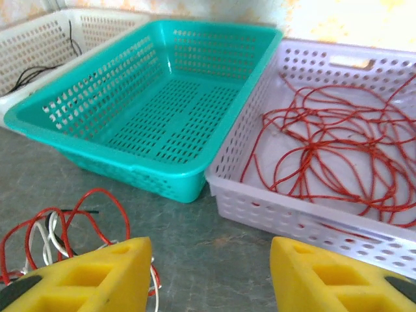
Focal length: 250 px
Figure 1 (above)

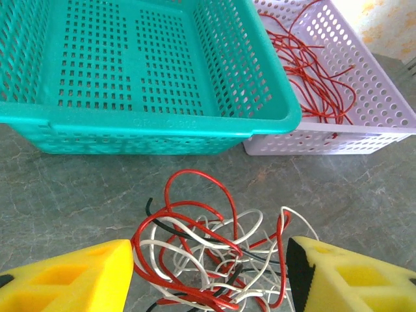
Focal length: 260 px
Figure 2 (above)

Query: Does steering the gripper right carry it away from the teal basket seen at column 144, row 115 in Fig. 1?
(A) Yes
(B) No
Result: (A)
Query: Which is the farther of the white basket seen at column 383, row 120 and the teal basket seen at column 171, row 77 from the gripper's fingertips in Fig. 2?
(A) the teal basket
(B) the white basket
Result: (B)
